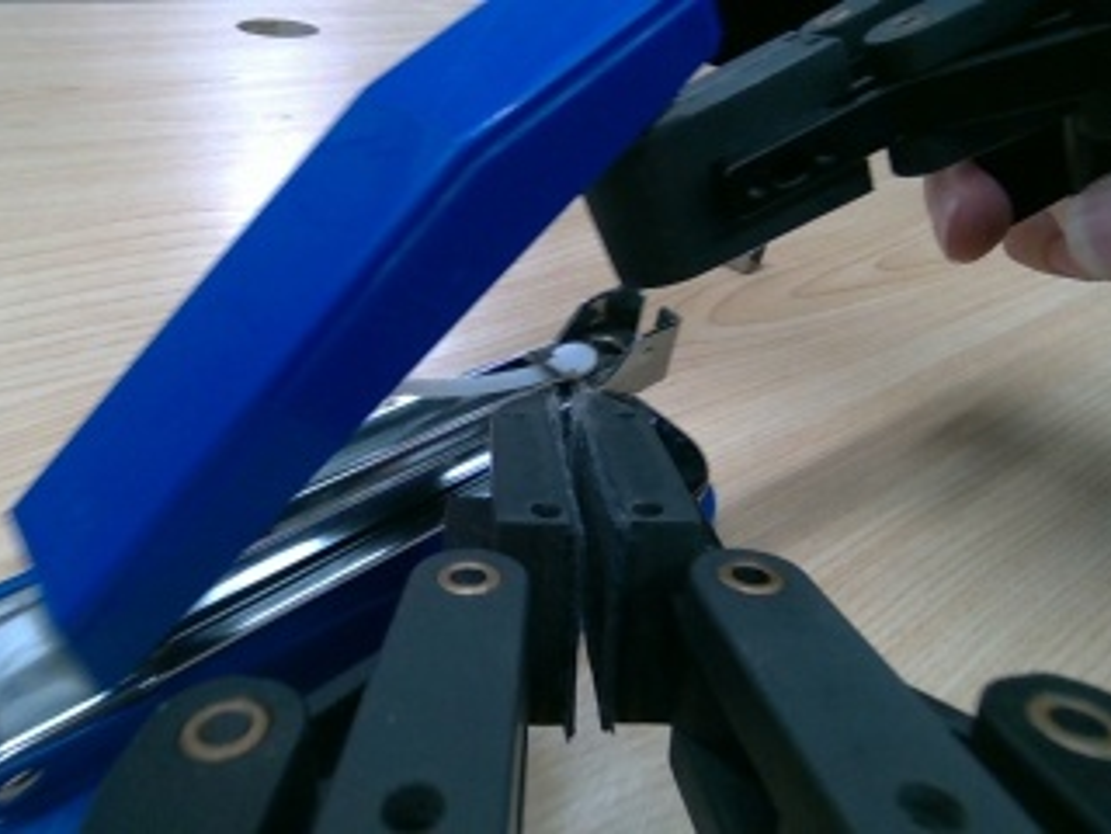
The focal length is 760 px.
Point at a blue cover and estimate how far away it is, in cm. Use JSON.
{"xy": [494, 123], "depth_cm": 8.5}
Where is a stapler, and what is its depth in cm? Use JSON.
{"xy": [265, 484], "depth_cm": 8.7}
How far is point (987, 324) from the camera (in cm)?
23.9
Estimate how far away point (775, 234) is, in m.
0.112
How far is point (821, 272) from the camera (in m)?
0.257
